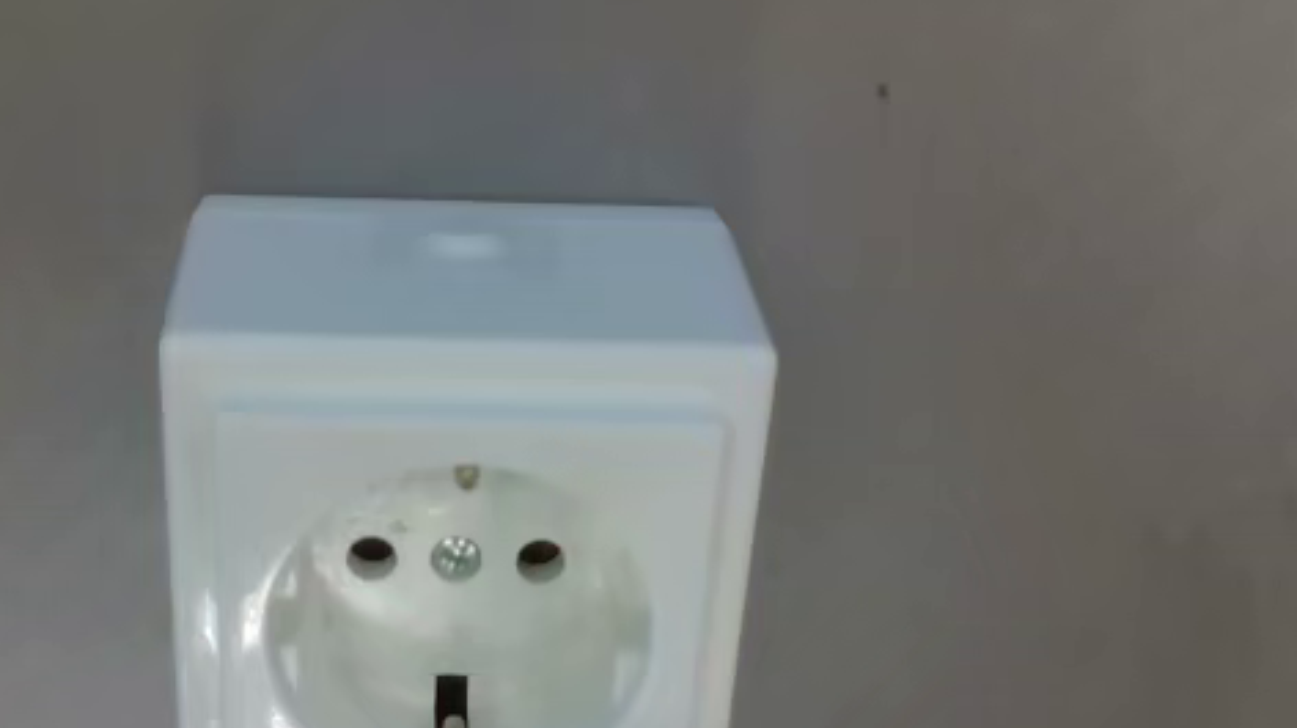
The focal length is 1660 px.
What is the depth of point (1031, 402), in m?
0.21
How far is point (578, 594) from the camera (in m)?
0.18
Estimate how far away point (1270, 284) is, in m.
0.21
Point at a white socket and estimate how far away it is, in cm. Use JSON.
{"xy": [468, 427], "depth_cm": 15.9}
